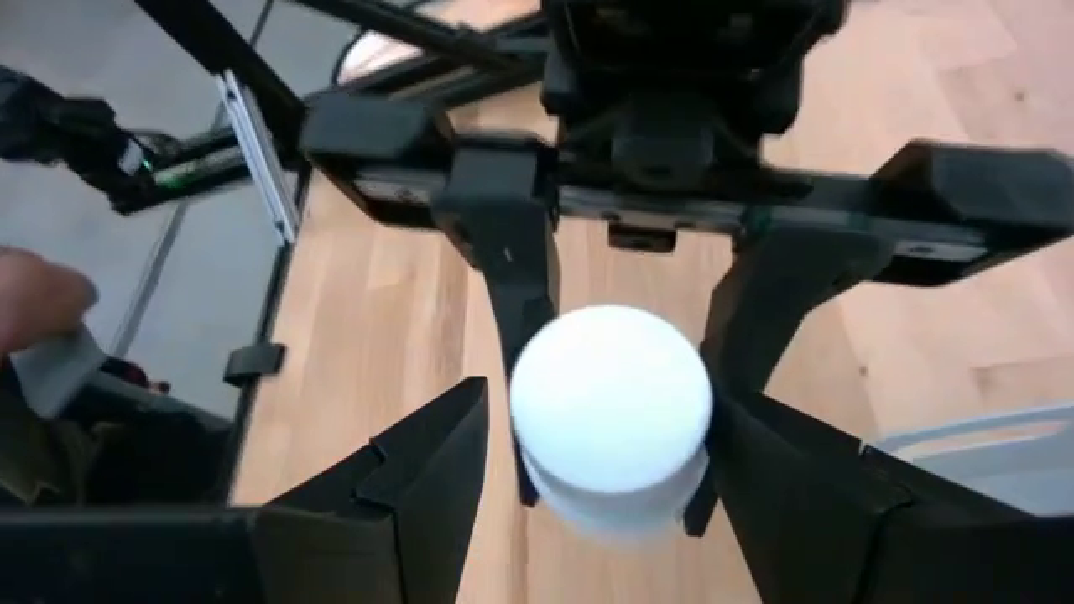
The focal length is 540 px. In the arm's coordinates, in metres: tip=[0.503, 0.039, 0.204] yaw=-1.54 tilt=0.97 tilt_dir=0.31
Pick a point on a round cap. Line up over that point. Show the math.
Round cap: at (613, 400)
Going straight down, the gripper lands at: (592, 396)
Gap right in the image ≈ 0.009 m
Gap up in the image ≈ -0.008 m
Image right, in the arm's axes = (cos(yaw), sin(yaw)) = (cos(-1.54), sin(-1.54)) = (0.031, -1.000)
Image up, in the arm's axes = (-sin(yaw), cos(yaw)) = (1.000, 0.031)
Move = gap right × image right + gap up × image up = 0.009 × (0.031, -1.000) + (-0.008) × (1.000, 0.031) = (-0.008, -0.009) m
Goal = tip + move = (0.503, 0.039) + (-0.008, -0.009) = (0.495, 0.030) m
Distance to move = √((-0.008)² + (-0.009)²) = 0.012 m
Lined up to begin with (within 0.02 m)? 0.012 < 0.02, so yes
